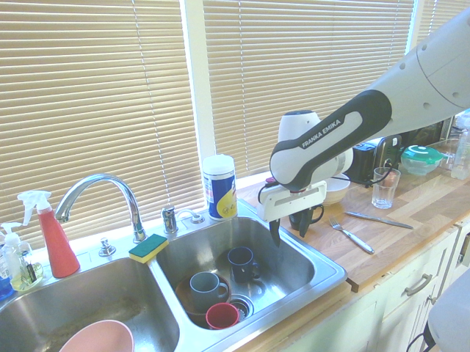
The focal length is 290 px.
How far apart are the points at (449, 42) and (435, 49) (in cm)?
1.6
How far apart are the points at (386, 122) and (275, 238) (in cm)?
44.0
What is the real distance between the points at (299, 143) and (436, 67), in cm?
21.5
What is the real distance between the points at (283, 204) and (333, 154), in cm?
26.3
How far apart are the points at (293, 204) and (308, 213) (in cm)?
7.6
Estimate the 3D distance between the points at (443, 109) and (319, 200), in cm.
41.4
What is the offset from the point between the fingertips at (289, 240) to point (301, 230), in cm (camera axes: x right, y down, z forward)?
3.5, -2.4, 1.2
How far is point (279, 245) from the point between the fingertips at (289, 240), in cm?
4.5
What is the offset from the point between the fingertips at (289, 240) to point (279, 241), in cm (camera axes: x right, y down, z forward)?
-3.3, -0.4, -3.5
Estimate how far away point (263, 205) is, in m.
0.677
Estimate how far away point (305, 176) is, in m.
0.514
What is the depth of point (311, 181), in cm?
54.2
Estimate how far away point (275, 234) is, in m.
0.738
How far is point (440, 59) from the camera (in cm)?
35.1
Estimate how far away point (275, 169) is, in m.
0.551
